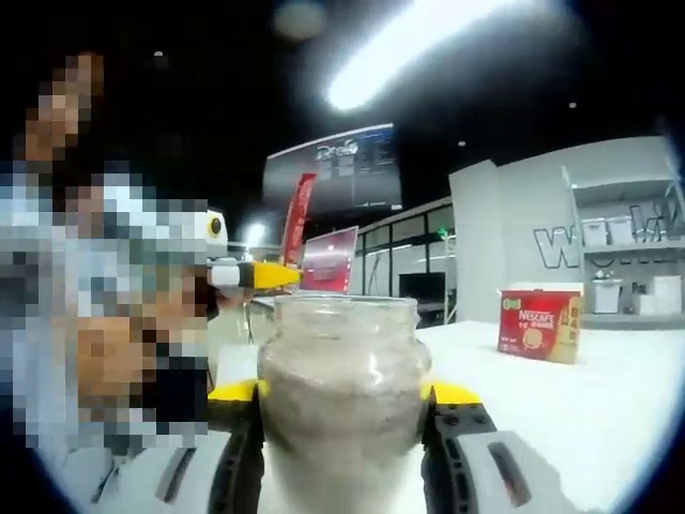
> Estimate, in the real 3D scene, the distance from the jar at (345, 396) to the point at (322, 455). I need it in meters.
0.033 meters.
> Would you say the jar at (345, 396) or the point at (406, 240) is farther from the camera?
The point at (406, 240).
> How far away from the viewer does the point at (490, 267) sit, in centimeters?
225.4 centimeters.
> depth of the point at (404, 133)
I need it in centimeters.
211.6 centimeters.
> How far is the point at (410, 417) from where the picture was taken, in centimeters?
8.0 centimeters.
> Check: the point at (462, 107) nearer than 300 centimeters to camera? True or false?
True.
